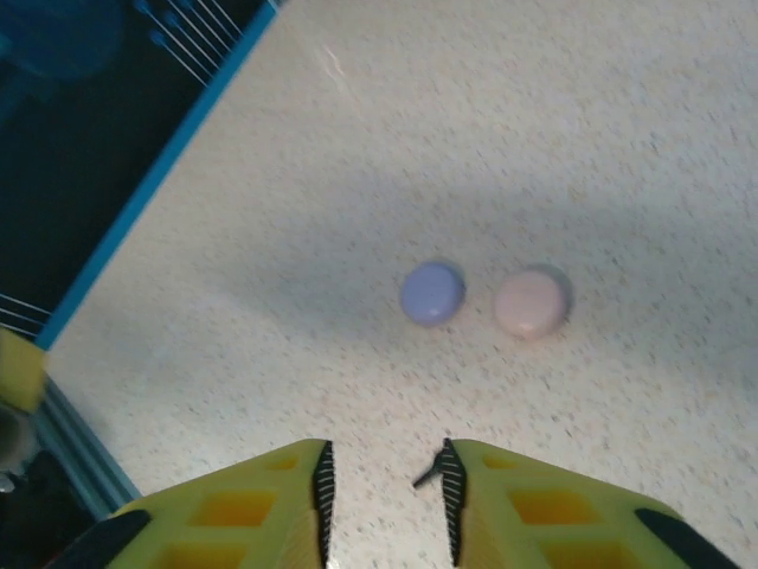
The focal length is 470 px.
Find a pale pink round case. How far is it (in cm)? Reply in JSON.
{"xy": [532, 300], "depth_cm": 30.8}
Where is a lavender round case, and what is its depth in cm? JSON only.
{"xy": [432, 293], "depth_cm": 34.8}
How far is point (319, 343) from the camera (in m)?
0.404
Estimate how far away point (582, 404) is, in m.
0.285
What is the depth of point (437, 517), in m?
0.297
